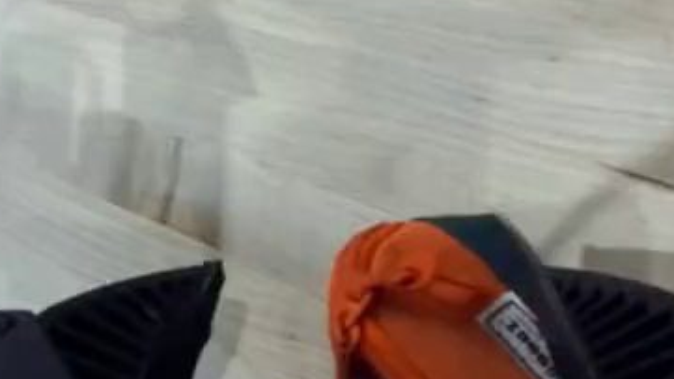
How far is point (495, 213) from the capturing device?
0.27 metres

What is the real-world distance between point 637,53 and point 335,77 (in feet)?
0.41

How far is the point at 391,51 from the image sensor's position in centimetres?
29.6

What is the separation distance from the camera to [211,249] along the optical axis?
0.34m

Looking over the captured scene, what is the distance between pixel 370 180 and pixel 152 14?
0.500ft

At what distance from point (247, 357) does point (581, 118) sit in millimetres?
185

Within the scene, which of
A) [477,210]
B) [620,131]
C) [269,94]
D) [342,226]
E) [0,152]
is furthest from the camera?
[0,152]

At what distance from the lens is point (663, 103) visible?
0.24 meters

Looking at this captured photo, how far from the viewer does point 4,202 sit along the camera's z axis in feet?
1.33

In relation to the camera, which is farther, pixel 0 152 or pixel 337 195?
pixel 0 152

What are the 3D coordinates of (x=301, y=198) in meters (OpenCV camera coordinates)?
(-0.016, 0.004, 0.313)

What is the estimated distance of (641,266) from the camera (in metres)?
0.24

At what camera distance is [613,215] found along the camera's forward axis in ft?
0.82

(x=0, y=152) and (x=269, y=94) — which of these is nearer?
(x=269, y=94)

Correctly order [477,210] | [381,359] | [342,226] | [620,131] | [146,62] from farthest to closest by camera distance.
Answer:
[146,62], [342,226], [477,210], [620,131], [381,359]

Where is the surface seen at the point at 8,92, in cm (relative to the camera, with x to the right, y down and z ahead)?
(-19.0, -5.6, 40.8)

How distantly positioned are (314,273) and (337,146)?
0.06m

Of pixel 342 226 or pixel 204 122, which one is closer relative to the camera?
pixel 342 226

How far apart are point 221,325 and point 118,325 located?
18.2 cm

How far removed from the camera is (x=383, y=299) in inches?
8.31

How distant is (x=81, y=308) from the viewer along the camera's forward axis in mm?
154

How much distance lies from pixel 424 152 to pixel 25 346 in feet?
0.61

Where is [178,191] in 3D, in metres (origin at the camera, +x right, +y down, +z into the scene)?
(-0.079, 0.001, 0.347)
